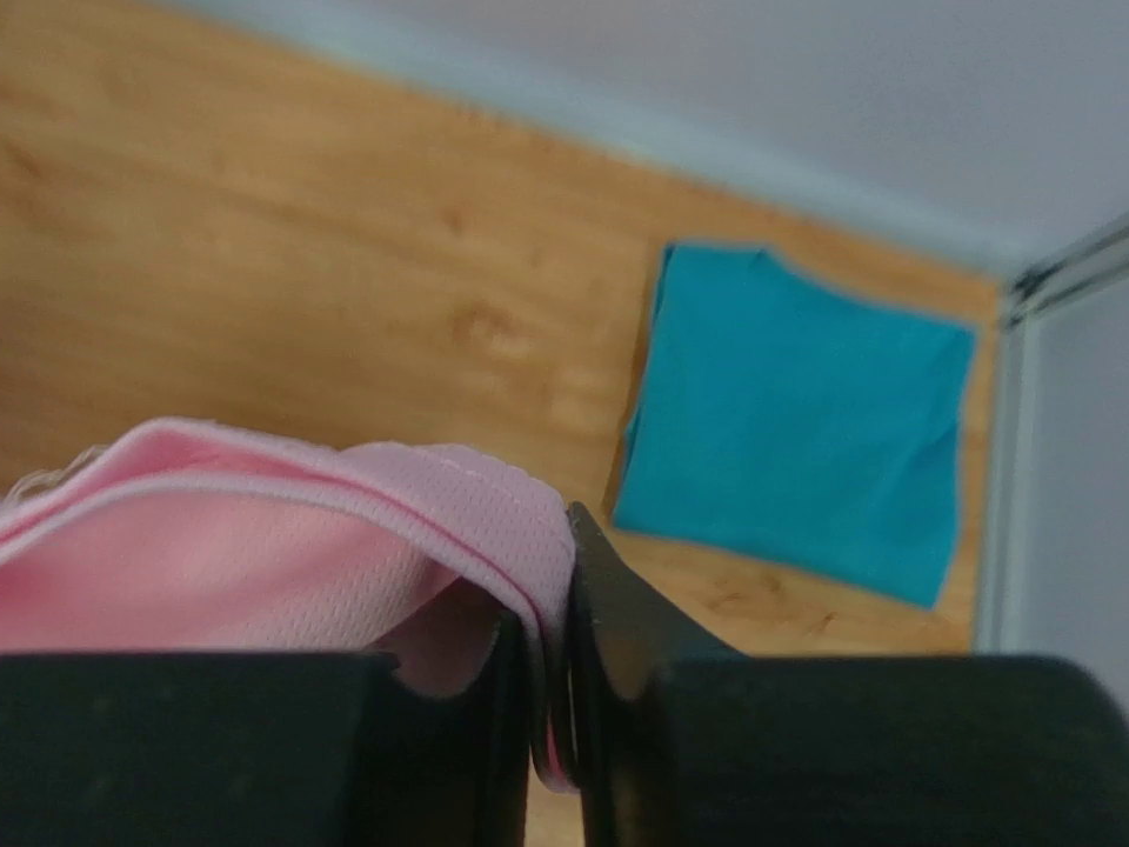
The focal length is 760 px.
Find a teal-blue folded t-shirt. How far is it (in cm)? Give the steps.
Position in the image: (795, 415)
Endpoints: (767, 560), (838, 293)
Span in pixels = sqrt((838 - 767)^2 + (560 - 293)^2) = 276 px
True span ≈ 18.0 cm
Distance from the camera = focal length * true span / span in pixels = 760 * 18.0 / 276 = 49.6 cm
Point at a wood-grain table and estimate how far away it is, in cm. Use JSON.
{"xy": [167, 212], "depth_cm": 45.5}
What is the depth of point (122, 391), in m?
0.428
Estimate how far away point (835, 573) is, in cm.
46.5
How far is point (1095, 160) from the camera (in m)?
0.470
